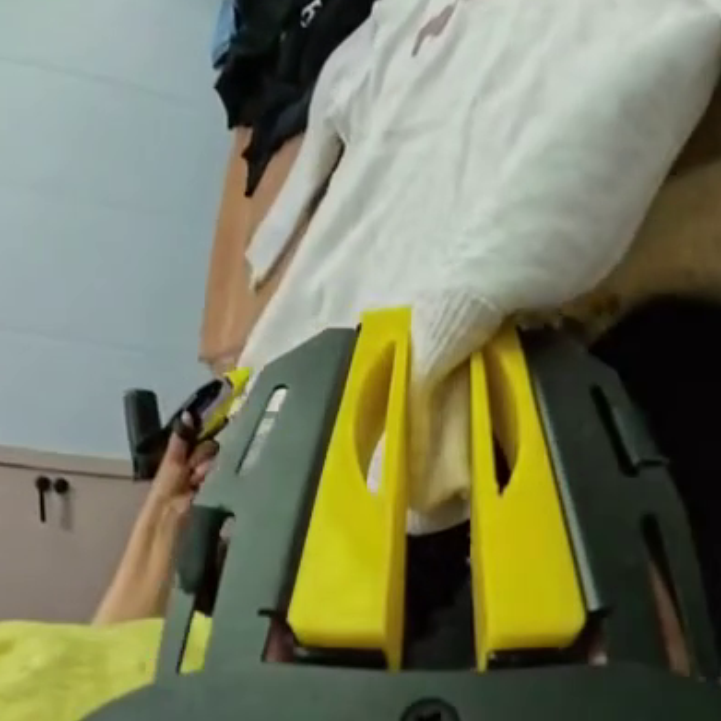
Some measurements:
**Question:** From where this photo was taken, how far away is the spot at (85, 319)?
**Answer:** ~2.03 m

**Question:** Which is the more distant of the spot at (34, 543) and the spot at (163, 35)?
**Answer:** The spot at (163, 35)

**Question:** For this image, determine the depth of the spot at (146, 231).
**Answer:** ~2.16 m

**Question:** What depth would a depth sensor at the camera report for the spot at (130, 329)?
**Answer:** ~2.12 m

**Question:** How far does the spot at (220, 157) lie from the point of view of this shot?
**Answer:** ~2.31 m

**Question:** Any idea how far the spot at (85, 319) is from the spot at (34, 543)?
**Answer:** ~0.96 m

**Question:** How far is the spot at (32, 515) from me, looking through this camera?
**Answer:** ~1.89 m

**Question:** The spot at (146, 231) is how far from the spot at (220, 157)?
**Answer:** ~0.50 m

